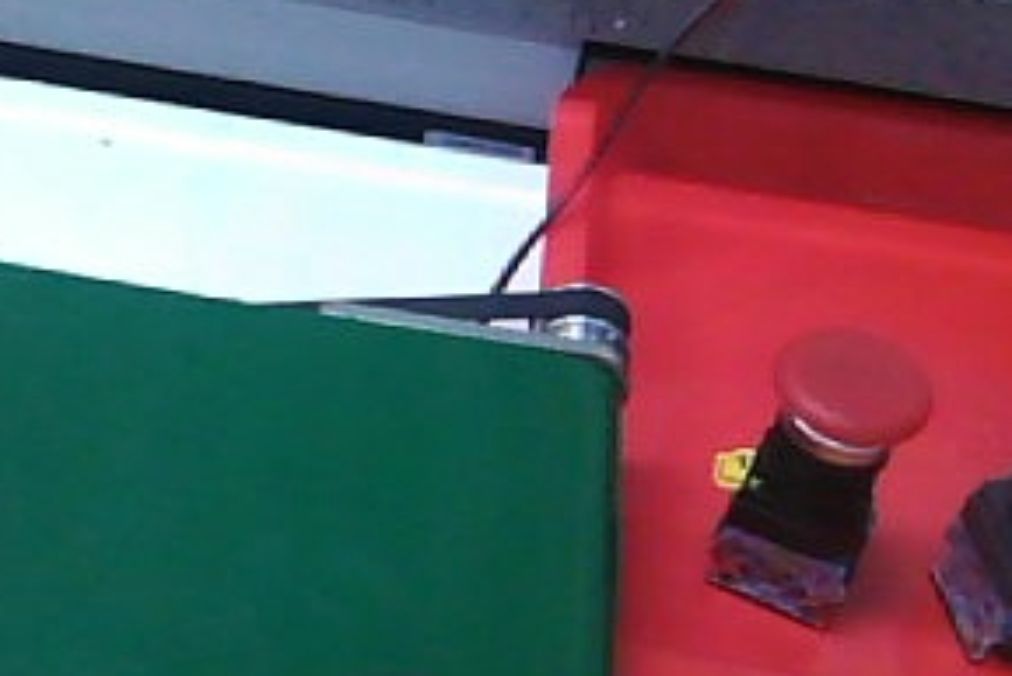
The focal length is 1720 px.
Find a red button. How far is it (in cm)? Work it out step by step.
Pixel: (849, 383)
Edge pixels: (779, 388), (929, 388)
Span in pixels = 929 − 779 = 150 px
Real span ≈ 3.7 cm
Distance = focal length × real span / span in pixels = 1720 × 3.7 / 150 = 42.4 cm
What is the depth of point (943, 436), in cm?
51.9
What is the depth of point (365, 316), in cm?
43.2
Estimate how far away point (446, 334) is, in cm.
43.0
